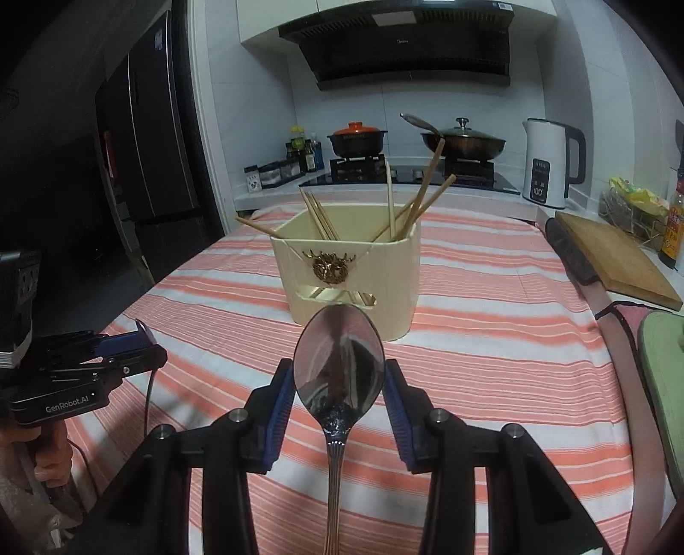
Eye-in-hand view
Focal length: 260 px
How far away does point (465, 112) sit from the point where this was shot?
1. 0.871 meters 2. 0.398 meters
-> 1.
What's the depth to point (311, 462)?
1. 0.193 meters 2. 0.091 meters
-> 1.
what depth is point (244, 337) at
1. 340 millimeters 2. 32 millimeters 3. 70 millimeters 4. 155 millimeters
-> 1.
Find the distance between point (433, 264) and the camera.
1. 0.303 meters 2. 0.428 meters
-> 2.
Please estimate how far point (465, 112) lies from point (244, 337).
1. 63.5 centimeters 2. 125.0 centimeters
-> 2.
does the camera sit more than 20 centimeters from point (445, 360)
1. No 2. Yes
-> 2.
